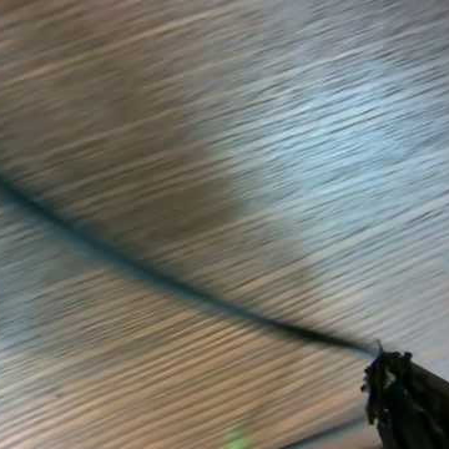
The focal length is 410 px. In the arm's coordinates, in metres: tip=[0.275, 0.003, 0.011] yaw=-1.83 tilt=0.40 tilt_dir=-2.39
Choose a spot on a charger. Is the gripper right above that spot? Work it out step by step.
Charger: pixel (96, 243)
Spot straight below the gripper: (149, 295)
Gap right in the picture ≈ -0.012 m
Gap up in the picture ≈ 0.022 m
Picture right, in the arm's axes = (cos(yaw), sin(yaw)) = (cos(-1.83), sin(-1.83)) = (-0.256, -0.967)
Picture up, in the arm's axes = (-sin(yaw), cos(yaw)) = (0.967, -0.256)
Move = gap right × picture right + gap up × picture up = -0.012 × (-0.256, -0.967) + 0.022 × (0.967, -0.256) = (0.024, 0.006) m
Goal = tip + move = (0.275, 0.003) + (0.024, 0.006) = (0.299, 0.009) m
Distance to move = √(0.024² + 0.006²) = 0.025 m
Lined up (within 0.02 m)? 0.025 ≥ 0.02, so no
